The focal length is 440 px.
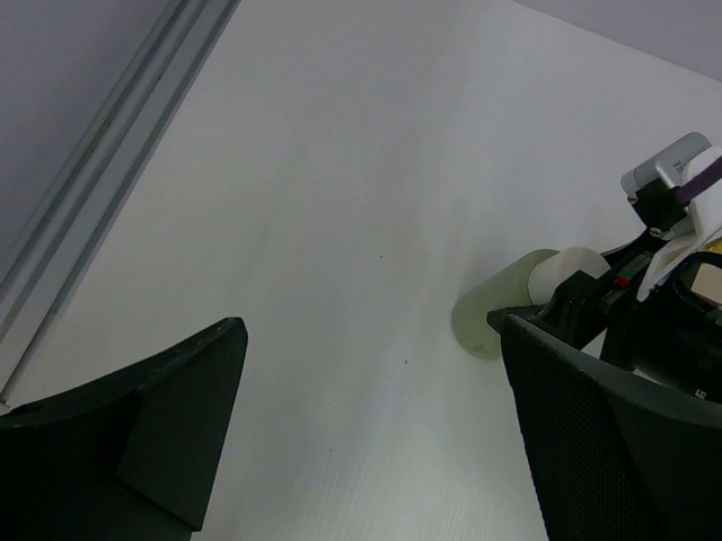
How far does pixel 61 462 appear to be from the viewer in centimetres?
6.7

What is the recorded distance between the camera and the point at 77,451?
0.070 meters

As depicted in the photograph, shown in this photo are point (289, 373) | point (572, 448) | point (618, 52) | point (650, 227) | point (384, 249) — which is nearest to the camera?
point (572, 448)

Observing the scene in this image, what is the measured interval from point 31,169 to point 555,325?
49.4cm

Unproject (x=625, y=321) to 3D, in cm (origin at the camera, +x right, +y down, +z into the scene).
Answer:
(14.4, 2.8, 24.2)

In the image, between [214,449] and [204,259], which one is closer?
[214,449]

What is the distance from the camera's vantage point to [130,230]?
1.360 feet

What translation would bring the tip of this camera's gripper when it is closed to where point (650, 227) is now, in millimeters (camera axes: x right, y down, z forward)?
(146, -42, 77)

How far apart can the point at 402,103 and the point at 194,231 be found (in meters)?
0.272

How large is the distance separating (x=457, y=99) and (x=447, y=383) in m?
0.329

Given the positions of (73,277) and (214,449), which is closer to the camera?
(214,449)

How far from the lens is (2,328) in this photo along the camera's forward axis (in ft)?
1.242

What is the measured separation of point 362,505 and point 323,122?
0.382 metres

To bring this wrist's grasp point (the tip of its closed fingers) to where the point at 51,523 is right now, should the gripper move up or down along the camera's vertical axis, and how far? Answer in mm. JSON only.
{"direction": "down", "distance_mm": 20}

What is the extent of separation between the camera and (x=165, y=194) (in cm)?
43.0

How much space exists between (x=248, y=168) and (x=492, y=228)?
264 millimetres

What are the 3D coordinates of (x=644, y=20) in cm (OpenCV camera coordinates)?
(35.5, -32.0, 55.6)

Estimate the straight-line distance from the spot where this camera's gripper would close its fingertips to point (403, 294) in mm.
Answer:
289

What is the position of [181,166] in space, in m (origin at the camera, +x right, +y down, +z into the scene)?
(-0.187, -0.106, 0.442)

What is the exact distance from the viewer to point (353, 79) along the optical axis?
508 mm

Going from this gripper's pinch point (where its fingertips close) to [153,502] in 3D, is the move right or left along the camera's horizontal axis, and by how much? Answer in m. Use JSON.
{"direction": "left", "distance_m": 0.046}

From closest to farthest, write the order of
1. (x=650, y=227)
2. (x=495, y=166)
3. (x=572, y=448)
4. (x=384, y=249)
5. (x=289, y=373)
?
(x=572, y=448) → (x=650, y=227) → (x=289, y=373) → (x=384, y=249) → (x=495, y=166)

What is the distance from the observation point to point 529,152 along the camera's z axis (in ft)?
1.684

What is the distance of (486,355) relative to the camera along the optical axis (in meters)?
0.424

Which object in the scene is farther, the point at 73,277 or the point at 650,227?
the point at 73,277

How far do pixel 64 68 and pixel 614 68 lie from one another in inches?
25.46

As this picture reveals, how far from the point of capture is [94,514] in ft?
0.248
